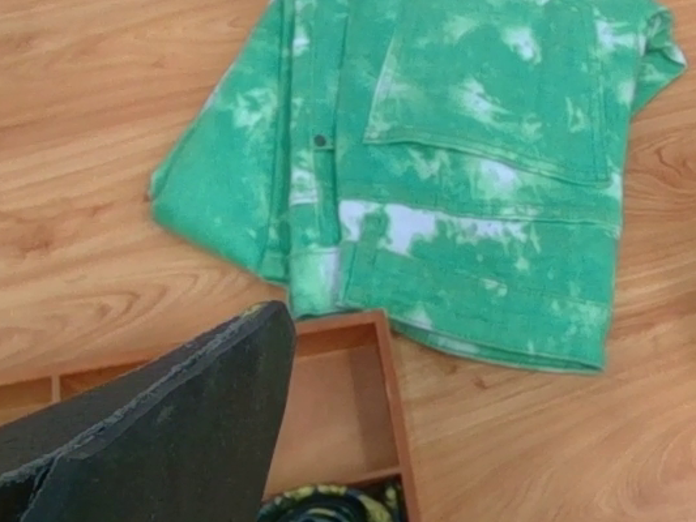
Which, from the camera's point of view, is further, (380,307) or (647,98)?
(647,98)

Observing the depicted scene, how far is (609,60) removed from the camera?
0.551m

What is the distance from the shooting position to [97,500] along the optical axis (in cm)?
9.2

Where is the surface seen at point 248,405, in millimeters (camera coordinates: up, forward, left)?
(-21, 133, 14)

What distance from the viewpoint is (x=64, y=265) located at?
1.837 ft

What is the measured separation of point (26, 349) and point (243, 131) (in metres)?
0.179

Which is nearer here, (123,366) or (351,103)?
(123,366)

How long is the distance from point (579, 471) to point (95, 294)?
1.008 ft

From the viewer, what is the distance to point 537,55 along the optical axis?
22.06 inches

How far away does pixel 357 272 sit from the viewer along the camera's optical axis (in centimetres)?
49.8

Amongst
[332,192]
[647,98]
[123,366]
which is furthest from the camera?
[647,98]

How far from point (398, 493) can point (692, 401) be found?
19.1 cm

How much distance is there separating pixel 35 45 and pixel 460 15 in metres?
0.287

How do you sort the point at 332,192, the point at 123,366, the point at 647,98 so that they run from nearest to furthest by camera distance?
the point at 123,366
the point at 332,192
the point at 647,98

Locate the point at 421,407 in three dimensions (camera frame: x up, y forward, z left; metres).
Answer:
(-0.087, 0.510, -0.045)

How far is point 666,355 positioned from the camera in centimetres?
50.8

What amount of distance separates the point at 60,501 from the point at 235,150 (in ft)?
1.588

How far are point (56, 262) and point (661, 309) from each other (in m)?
0.374

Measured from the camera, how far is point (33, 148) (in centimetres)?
59.2

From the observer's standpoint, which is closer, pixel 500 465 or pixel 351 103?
pixel 500 465

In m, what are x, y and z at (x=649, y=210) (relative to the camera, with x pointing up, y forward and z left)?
(0.034, 0.545, -0.203)

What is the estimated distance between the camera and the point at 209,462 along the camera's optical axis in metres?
0.119

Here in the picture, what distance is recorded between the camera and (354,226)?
0.514 m
